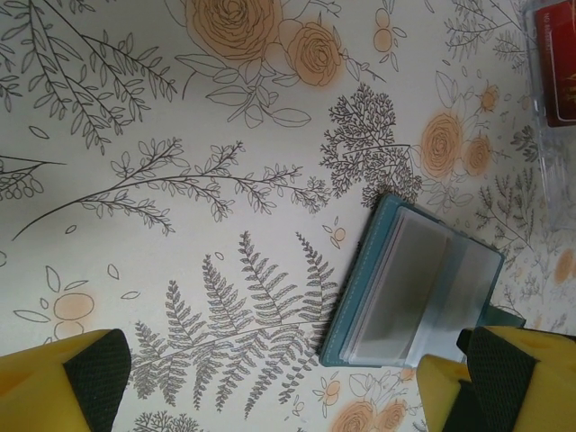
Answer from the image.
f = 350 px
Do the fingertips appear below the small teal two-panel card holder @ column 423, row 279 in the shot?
yes
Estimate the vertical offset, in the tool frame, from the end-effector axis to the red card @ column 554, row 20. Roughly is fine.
up by 9 centimeters
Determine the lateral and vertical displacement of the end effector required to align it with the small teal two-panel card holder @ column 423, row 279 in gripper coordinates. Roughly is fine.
right by 8 centimeters and down by 6 centimeters
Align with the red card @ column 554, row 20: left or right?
right
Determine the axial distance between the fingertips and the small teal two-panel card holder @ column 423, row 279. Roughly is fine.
11 centimeters
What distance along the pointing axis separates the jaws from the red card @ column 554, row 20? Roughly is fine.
19 centimeters
